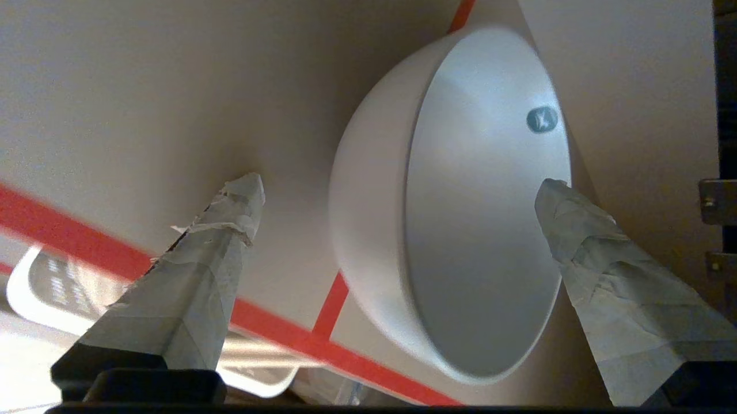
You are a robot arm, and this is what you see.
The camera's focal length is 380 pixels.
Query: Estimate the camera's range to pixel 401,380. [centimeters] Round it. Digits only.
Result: 17
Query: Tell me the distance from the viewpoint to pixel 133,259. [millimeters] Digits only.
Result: 93
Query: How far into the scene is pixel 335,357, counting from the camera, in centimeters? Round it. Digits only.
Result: 14
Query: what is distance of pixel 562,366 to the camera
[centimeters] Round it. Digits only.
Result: 32
